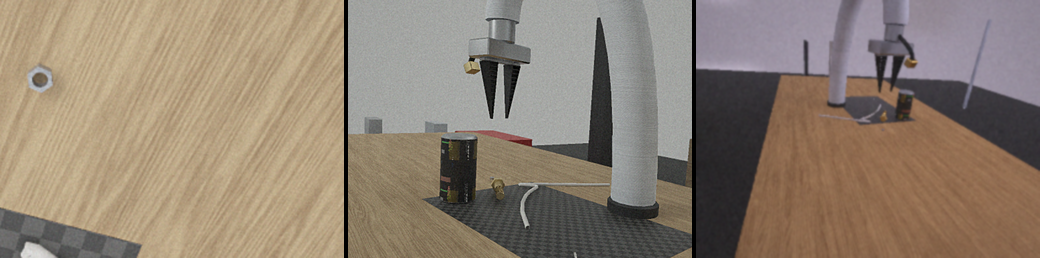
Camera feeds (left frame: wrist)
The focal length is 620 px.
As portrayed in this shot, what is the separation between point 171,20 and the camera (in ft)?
0.831

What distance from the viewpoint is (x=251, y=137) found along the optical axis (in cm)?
27.9

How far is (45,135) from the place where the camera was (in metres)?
0.265

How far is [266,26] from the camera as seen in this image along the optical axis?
260 millimetres

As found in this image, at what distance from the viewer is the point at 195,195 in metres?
0.286

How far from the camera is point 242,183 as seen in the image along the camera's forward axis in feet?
0.942

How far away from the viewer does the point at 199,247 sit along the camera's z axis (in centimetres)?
29.8
